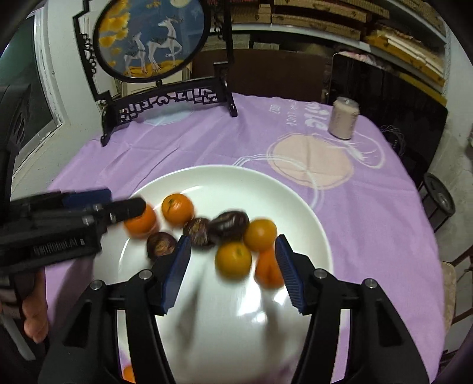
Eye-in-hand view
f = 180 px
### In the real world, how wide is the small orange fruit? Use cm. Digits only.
3.5

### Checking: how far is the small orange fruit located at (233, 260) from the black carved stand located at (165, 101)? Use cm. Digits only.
46.4

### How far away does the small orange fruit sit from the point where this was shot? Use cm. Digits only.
15.3

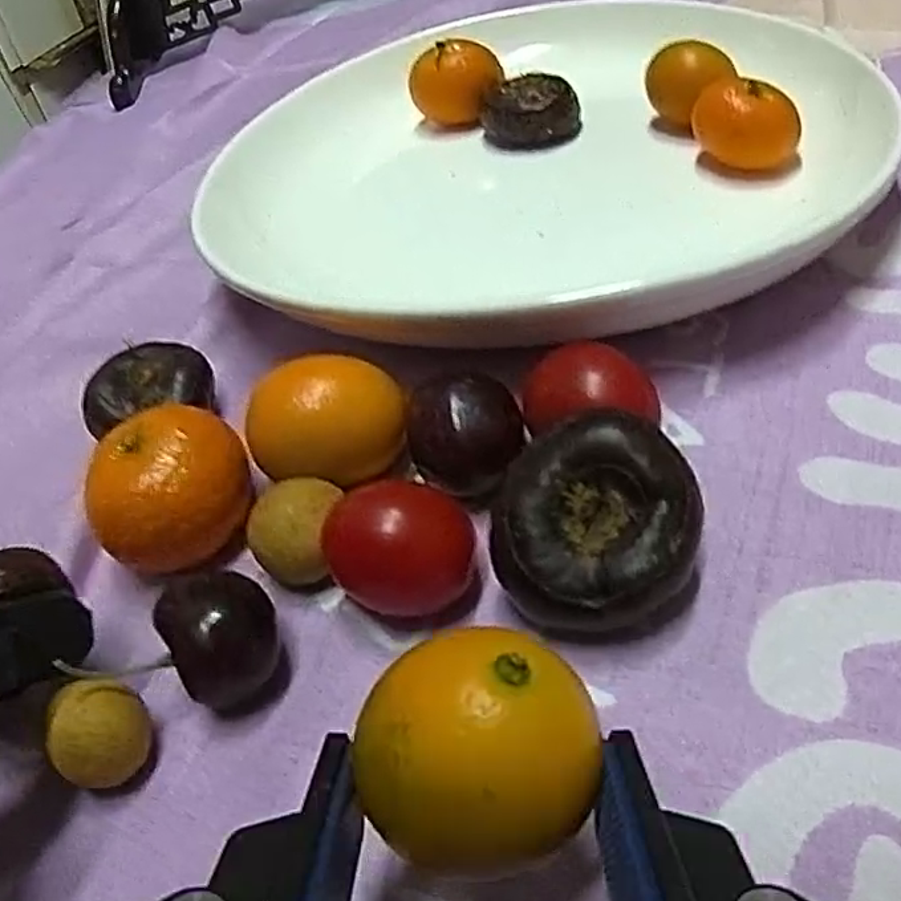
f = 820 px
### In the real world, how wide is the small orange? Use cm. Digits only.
3.3

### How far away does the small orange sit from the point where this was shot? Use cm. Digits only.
9.9

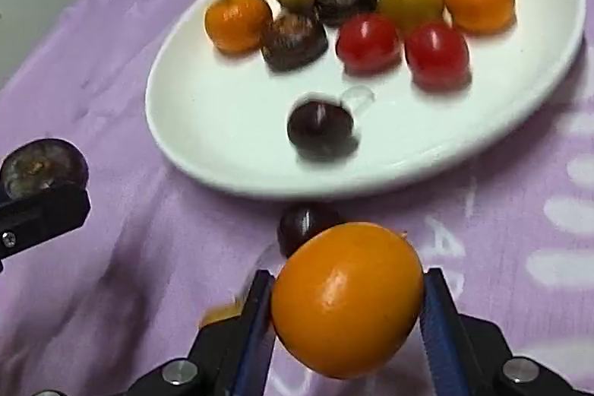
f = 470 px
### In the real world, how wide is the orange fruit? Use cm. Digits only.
3.8

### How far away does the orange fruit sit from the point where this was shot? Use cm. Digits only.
9.7

